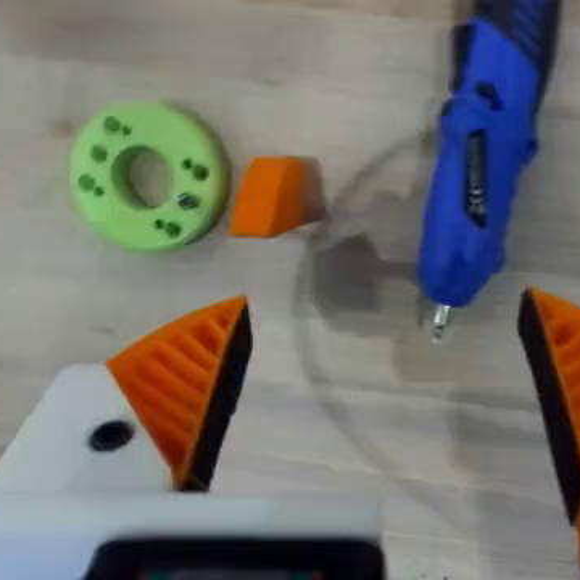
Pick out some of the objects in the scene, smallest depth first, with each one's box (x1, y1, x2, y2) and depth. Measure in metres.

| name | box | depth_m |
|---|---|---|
| orange plastic block | [229, 156, 311, 238] | 0.285 |
| blue electric screwdriver | [419, 0, 561, 342] | 0.302 |
| green round disc | [71, 103, 227, 251] | 0.348 |

